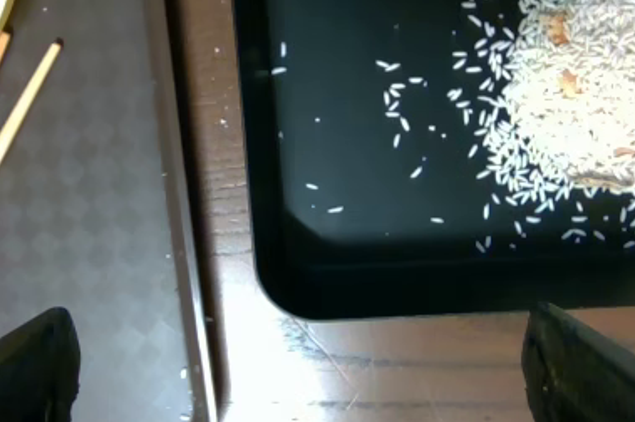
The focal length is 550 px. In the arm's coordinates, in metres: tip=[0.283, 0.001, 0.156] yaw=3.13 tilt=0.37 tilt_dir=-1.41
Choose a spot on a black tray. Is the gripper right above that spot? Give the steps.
Black tray: pixel (367, 260)
Where the gripper would land: (314, 206)
Offset right in the image: about 0.026 m
Offset up in the image: about -0.027 m
Image right, in the arm's axes = (cos(yaw), sin(yaw)) = (cos(3.13), sin(3.13)) = (-1.000, 0.012)
Image up, in the arm's axes = (-sin(yaw), cos(yaw)) = (-0.012, -1.000)
Move = offset right * image right + offset up * image up = 0.026 * (-1.000, 0.012) + (-0.027) * (-0.012, -1.000) = (-0.026, 0.027) m
Target = tip + move = (0.283, 0.001) + (-0.026, 0.027) = (0.257, 0.028) m
Distance to move = sqrt((-0.026)^2 + 0.027^2) = 0.037 m
Lined up (within 0.02 m)? 0.037 >= 0.02, so no
